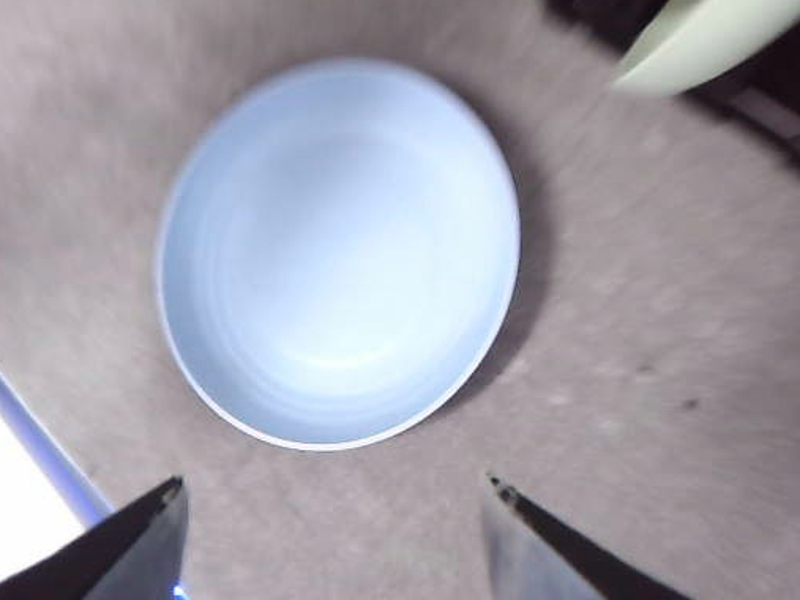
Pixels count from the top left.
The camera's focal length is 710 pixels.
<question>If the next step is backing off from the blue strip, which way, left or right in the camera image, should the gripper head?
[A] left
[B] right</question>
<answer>[B]</answer>
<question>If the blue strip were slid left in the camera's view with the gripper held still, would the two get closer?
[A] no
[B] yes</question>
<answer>[A]</answer>
